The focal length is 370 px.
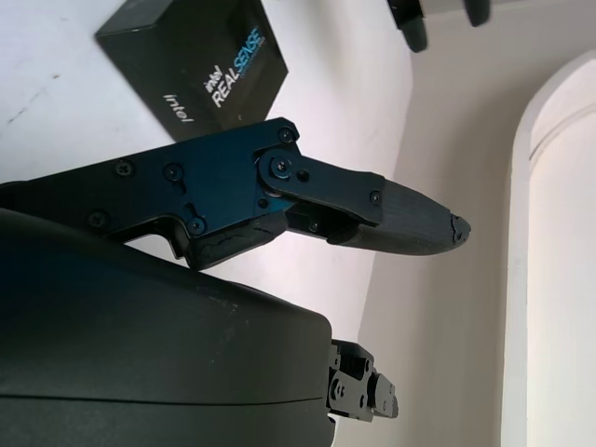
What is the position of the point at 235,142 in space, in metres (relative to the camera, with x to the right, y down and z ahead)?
(-0.017, -0.019, 0.086)

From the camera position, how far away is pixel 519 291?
2.099ft

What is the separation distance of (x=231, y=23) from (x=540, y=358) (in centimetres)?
79.8

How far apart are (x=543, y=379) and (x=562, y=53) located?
2.864 feet

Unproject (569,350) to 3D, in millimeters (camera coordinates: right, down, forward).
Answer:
(503, 241, 691)

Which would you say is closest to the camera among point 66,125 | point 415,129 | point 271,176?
point 271,176

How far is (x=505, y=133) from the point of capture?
965 millimetres

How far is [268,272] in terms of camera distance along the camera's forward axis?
36.9 cm

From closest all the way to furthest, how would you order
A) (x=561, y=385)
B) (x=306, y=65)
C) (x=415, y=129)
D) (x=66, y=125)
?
(x=66, y=125)
(x=306, y=65)
(x=561, y=385)
(x=415, y=129)

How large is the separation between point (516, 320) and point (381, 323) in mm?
273

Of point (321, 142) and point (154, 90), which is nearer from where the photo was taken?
point (154, 90)

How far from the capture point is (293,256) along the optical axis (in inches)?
16.56

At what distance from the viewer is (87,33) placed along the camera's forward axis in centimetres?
17.3

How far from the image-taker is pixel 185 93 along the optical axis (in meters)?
0.193

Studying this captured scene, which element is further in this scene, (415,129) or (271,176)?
(415,129)

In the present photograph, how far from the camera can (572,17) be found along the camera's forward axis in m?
1.037

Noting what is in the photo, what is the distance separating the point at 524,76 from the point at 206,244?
3.972ft

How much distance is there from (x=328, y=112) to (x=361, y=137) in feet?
0.508

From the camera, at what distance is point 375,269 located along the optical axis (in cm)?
86.0

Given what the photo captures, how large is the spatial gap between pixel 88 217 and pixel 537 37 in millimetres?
1333

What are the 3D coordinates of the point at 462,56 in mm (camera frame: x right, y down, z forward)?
(484, -520, 1123)

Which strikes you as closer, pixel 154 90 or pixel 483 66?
pixel 154 90

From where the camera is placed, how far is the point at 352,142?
56.4 cm
